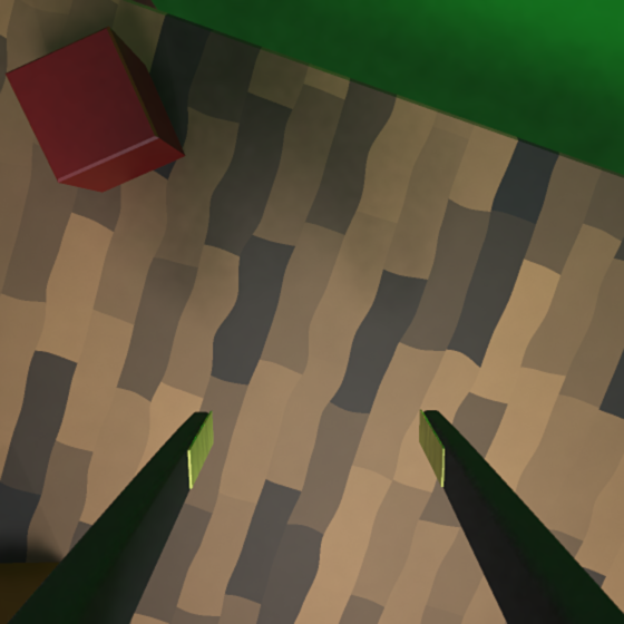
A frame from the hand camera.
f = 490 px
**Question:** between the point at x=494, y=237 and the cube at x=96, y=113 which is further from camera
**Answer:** It's the point at x=494, y=237.

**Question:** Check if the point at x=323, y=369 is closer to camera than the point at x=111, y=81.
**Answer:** no

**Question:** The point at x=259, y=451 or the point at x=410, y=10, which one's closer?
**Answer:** The point at x=259, y=451 is nearer the lens.

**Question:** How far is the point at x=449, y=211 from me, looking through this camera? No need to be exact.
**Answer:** Close to 24 centimeters.

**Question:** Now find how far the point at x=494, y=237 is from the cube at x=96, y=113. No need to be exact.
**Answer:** They're about 19 centimeters apart.

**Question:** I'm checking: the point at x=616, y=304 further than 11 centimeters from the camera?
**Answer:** yes

